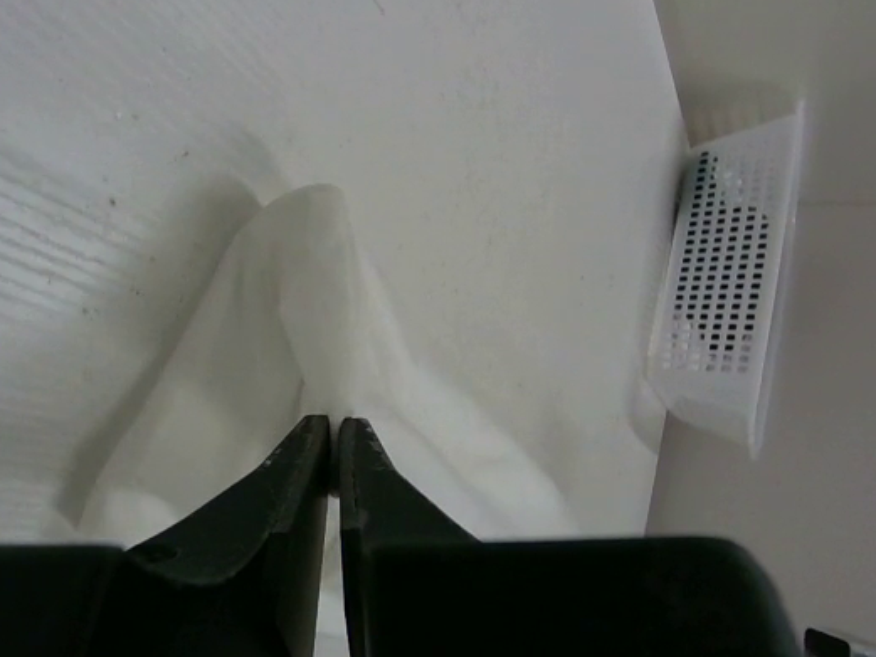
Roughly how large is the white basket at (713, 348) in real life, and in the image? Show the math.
Actual span ≈ 31.7 cm
Opposite edges: (700, 425), (748, 130)
Apparent span = sqrt((748 - 700)^2 + (425 - 130)^2) = 299 px
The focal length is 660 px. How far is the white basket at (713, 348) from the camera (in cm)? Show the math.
Distance from the camera = focal length * actual span / apparent span = 660 * 31.7 / 299 = 70.0 cm
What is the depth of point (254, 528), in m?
0.084
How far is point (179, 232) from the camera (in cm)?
18.9
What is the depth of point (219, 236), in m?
0.202
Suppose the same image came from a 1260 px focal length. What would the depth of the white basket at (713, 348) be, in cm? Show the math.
Distance from the camera = focal length * actual span / apparent span = 1260 * 31.7 / 299 = 133.6 cm
